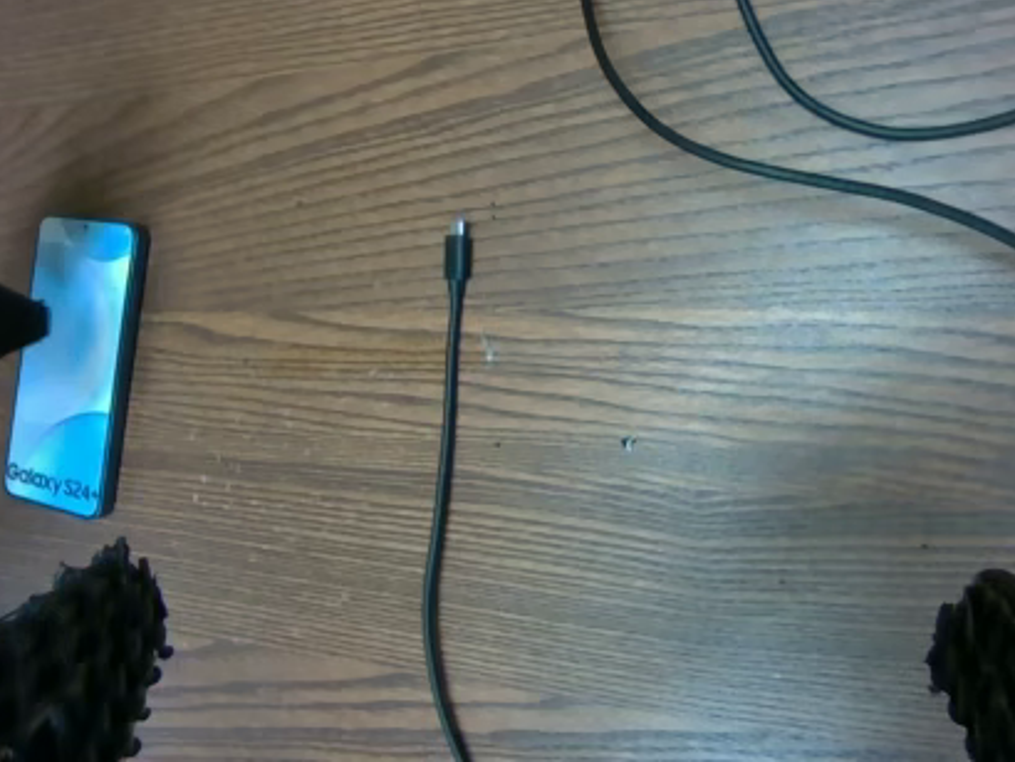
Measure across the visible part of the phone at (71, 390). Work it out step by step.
Physical size ≈ 15.4 cm
Opposite edges: (56, 507), (95, 221)
Size in pixels = √((95 - 56)² + (507 - 221)²) = 289 px
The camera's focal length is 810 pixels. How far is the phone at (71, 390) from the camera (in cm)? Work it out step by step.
Distance from the camera = focal length × physical size / size in pixels = 810 × 15.4 / 289 = 43.2 cm
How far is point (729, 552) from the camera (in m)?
0.32
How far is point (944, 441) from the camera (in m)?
0.29
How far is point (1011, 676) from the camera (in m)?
0.09
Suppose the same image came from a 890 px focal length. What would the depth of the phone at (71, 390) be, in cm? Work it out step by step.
Distance from the camera = focal length × physical size / size in pixels = 890 × 15.4 / 289 = 47.4 cm
